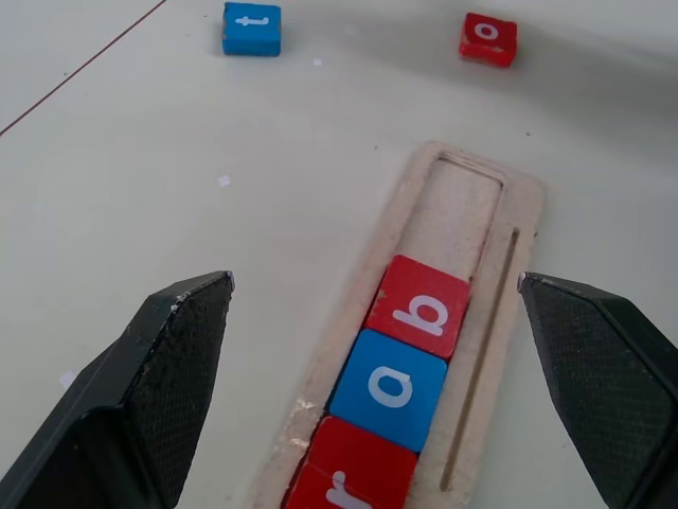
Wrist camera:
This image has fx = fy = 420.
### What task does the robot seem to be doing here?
Placing letter blocks in a tray, perhaps to spell a word

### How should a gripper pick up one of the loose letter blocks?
Grip it gently by opposite sides

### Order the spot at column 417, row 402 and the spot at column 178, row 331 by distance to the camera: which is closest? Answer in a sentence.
Comparing how far the spot at column 417, row 402 and the spot at column 178, row 331 are from the camera, the nearer is the spot at column 178, row 331.

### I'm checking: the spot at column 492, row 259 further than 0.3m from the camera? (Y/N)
N

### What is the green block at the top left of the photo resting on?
The block is blue, not green; it's on the white tabletop

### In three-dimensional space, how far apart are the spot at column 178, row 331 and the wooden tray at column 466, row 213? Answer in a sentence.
From the spot at column 178, row 331 to the wooden tray at column 466, row 213 it is 0.134m.

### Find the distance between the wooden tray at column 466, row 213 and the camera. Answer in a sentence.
The estimated depth of the wooden tray at column 466, row 213 from the camera is 0.173m.

